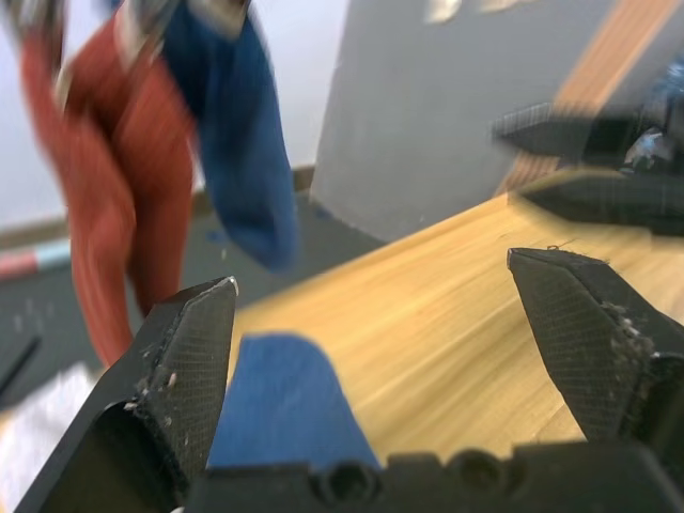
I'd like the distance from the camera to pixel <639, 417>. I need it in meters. roughly 0.064 meters
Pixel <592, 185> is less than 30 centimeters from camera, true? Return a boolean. true
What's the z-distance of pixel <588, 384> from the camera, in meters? roughly 0.075 meters
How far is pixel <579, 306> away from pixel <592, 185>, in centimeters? roughly 10.7 centimeters
